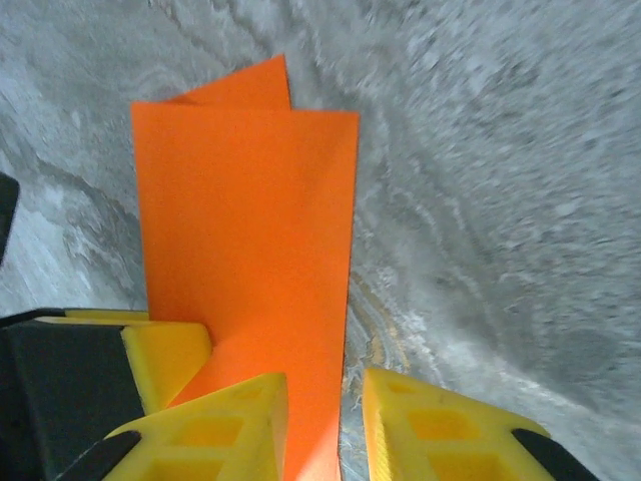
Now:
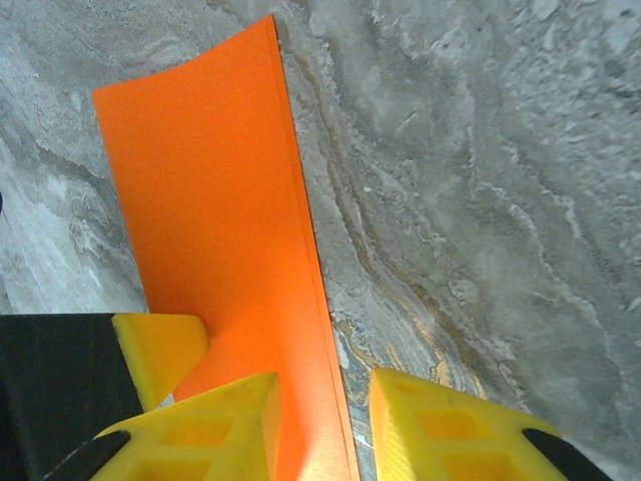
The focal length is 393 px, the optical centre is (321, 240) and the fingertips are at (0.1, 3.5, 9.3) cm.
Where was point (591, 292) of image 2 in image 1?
[473, 271]
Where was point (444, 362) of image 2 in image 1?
[376, 336]
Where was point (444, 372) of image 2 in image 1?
[377, 345]
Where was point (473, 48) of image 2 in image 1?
[385, 87]
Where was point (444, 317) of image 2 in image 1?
[374, 298]
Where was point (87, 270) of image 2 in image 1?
[79, 274]
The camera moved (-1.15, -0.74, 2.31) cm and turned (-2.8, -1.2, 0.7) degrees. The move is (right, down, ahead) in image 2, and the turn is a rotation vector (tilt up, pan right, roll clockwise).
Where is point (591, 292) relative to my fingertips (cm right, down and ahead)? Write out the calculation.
Same point in image 1: (473, 271)
Lens distortion: small
Corrected for the turn = (473, 271) rotated by (2.8, 1.2, -0.7) degrees = (482, 250)
Shift in x = 482 − 591 = -109 px
Pixels from centre = 482 − 321 = 161 px
Depth = (focal length × move right − pixels from centre × move ahead) ÷ shift = (393 × (-1.15) − 161 × 2.31) ÷ (-109) = (-451.95 − 371.91) ÷ (-109) = -823.86 ÷ (-109) = 7.6 cm
Right of the camera = (x − centre x) × depth ÷ focal length = (591 − 321) × 7.6 ÷ 393 = 5.2 cm
Down from the camera = (y − centre y) × depth ÷ focal length = (292 − 240) × 7.6 ÷ 393 = 1.0 cm
From the fingertips = (right, down, depth) − fingertips = (5.2, 1.0, 7.6) − (0.1, 3.5, 9.3) = (5.1, -2.5, -1.7) cm
Between the fingers? no
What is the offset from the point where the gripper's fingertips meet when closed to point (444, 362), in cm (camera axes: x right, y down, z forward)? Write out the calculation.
Same point in image 1: (376, 336)
Lens distortion: small
Corrected for the turn = (376, 336) rotated by (2.8, 1.2, -0.7) degrees = (385, 315)
Shift in x = 385 − 444 = -59 px
Pixels from centre = 385 − 321 = 64 px
Depth = (focal length × move right − pixels from centre × move ahead) ÷ shift = (393 × (-1.15) − 64 × 2.31) ÷ (-59) = (-451.95 − 147.84) ÷ (-59) = -599.79 ÷ (-59) = 10.2 cm
Right of the camera = (x − centre x) × depth ÷ focal length = (444 − 321) × 10.2 ÷ 393 = 3.2 cm
Down from the camera = (y − centre y) × depth ÷ focal length = (362 − 240) × 10.2 ÷ 393 = 3.2 cm
From the fingertips = (right, down, depth) − fingertips = (3.2, 3.2, 10.2) − (0.1, 3.5, 9.3) = (3.1, -0.3, 0.9) cm
Between the fingers? maybe
